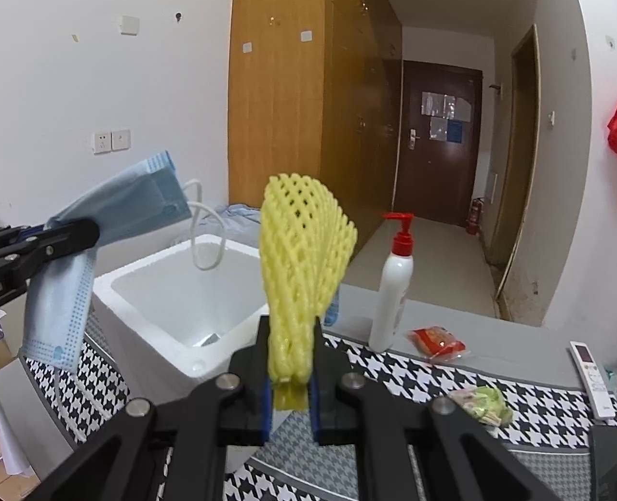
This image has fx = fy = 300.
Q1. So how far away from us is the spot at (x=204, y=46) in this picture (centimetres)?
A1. Approximately 121.4 centimetres

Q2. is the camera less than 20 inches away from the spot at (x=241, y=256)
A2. Yes

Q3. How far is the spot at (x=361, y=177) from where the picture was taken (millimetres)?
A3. Approximately 2202 millimetres

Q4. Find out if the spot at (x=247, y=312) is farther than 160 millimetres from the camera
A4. Yes

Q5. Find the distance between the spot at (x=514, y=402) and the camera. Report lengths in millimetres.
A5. Approximately 296 millimetres

